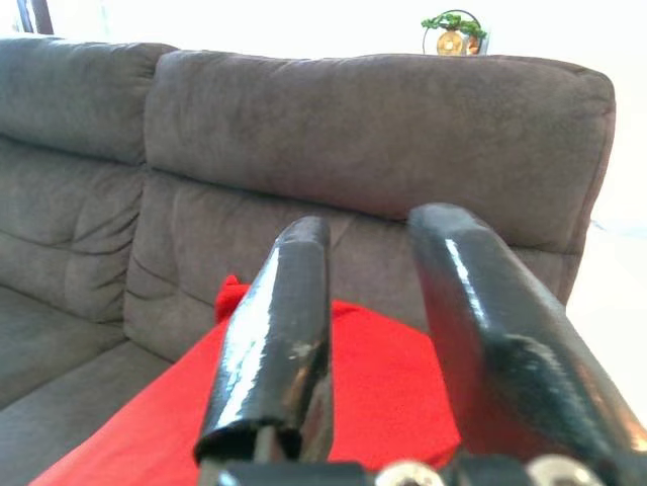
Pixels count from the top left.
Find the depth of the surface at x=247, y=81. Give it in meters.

About 0.552m from the camera.

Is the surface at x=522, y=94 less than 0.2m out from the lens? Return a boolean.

False

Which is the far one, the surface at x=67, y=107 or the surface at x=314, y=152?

The surface at x=67, y=107, it's more distant.

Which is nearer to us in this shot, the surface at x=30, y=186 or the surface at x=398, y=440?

The nearer one is the surface at x=398, y=440.

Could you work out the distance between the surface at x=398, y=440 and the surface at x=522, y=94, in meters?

I get 0.364m.

